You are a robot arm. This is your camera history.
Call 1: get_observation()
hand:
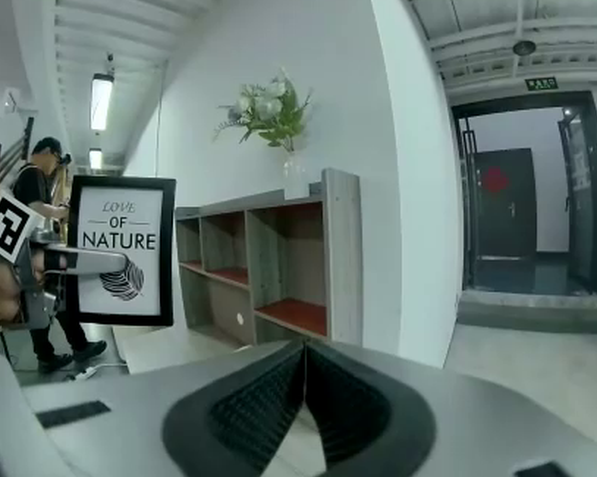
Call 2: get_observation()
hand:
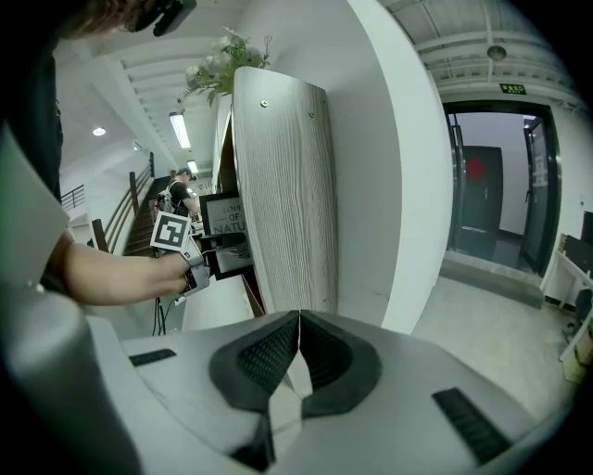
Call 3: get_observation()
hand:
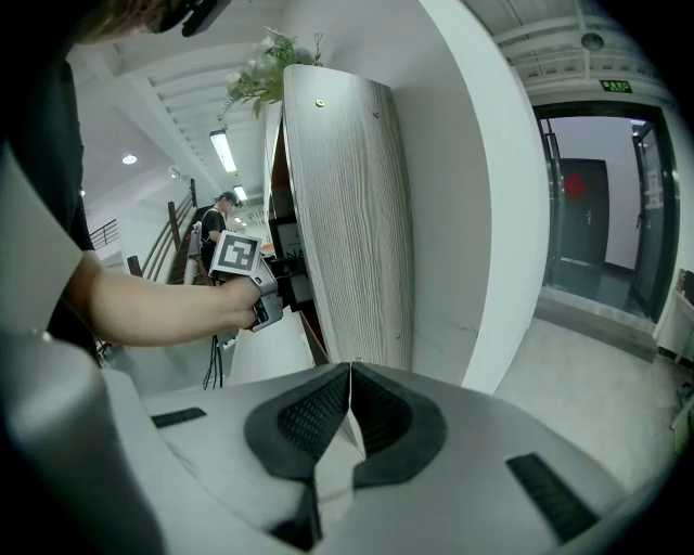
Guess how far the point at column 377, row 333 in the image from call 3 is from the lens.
around 202 millimetres

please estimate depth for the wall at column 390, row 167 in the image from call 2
around 131 millimetres

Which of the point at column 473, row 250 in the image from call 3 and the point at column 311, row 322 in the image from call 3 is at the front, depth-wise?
the point at column 473, row 250 in the image from call 3

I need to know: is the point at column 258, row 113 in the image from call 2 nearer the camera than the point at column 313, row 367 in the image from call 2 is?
no

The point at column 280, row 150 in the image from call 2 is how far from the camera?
around 140 millimetres

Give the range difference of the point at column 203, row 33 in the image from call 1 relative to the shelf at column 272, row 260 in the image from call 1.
around 435 millimetres

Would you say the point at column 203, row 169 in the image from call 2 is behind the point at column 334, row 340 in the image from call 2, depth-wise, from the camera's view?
yes

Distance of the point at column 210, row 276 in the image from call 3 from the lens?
around 208 millimetres

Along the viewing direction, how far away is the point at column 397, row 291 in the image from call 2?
around 181 millimetres

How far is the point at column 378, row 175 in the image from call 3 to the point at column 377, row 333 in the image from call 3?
around 186 millimetres

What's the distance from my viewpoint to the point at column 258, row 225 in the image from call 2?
around 144 millimetres

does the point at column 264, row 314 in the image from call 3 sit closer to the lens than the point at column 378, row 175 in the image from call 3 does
no

